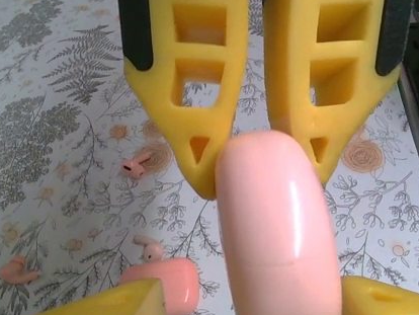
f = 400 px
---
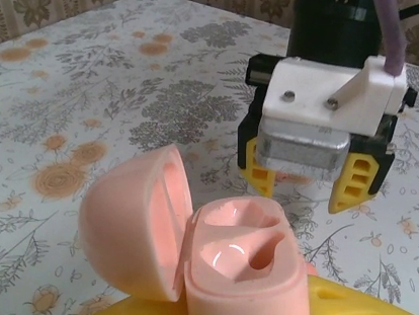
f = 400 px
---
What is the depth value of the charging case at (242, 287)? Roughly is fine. Approximately 58mm.
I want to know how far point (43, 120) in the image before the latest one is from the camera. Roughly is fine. Approximately 455mm.
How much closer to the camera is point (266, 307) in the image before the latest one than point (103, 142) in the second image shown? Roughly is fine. 341mm.
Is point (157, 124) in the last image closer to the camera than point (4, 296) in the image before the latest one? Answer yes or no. No.
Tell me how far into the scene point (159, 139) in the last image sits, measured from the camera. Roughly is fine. Approximately 415mm.
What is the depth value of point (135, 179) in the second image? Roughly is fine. Approximately 66mm.
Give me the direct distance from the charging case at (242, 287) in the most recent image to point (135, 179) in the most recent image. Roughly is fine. Approximately 24mm.
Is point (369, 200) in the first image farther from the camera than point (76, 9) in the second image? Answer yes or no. No.
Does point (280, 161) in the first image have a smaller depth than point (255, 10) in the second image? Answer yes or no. Yes.
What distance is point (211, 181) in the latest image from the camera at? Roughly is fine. Approximately 369mm.
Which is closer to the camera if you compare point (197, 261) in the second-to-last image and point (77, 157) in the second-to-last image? Point (197, 261) in the second-to-last image.
